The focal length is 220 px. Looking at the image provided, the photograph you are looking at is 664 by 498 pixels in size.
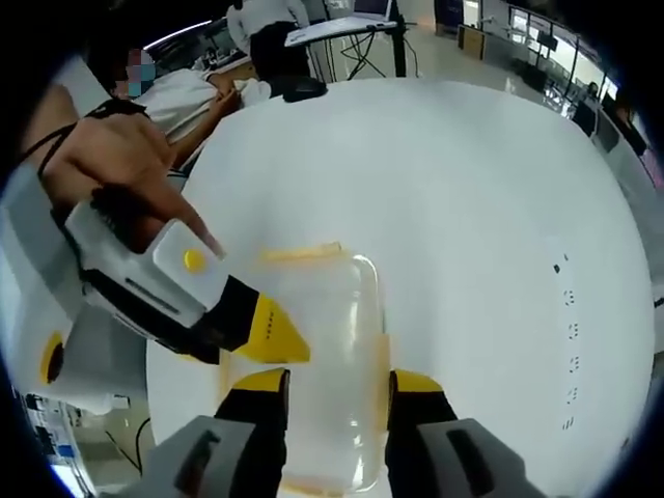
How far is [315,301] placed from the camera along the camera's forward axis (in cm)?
20.8

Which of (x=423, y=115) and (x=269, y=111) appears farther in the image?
(x=269, y=111)

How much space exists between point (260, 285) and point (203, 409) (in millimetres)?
174

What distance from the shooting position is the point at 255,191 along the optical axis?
27.9 centimetres

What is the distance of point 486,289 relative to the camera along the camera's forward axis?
17.6 cm

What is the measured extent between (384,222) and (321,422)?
0.689 feet

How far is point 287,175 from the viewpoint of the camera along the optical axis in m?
0.275

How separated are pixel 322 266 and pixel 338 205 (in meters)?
0.073

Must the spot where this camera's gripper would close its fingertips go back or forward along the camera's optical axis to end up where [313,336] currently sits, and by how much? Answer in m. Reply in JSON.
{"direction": "forward", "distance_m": 0.069}

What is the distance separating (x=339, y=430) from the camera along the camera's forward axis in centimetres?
15.9

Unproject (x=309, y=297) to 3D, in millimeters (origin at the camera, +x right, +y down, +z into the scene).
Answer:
(-23, 31, 211)

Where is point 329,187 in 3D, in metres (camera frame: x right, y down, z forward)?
(-0.005, -0.094, 0.252)

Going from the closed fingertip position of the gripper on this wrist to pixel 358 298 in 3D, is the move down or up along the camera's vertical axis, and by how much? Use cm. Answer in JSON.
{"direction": "up", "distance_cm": 2.5}

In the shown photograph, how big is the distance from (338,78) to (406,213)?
0.766 m

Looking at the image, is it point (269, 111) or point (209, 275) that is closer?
point (209, 275)

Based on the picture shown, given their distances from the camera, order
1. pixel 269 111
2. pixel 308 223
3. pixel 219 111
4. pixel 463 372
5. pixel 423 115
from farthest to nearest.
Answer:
1. pixel 219 111
2. pixel 269 111
3. pixel 423 115
4. pixel 308 223
5. pixel 463 372

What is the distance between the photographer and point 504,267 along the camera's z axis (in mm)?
178

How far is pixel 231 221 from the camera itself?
269 millimetres

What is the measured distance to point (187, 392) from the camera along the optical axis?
7.70 inches

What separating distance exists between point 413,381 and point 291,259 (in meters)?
0.175

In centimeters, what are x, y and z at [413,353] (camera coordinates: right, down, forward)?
(7.0, 7.8, 17.3)

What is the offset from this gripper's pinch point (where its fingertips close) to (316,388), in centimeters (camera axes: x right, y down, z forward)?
(-2.7, 5.8, 5.0)

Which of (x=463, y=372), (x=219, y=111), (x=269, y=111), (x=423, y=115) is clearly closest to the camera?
(x=463, y=372)

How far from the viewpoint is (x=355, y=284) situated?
0.675 ft

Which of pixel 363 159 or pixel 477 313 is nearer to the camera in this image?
pixel 477 313

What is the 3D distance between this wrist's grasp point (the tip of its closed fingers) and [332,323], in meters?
0.071

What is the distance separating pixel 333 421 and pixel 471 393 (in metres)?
0.131
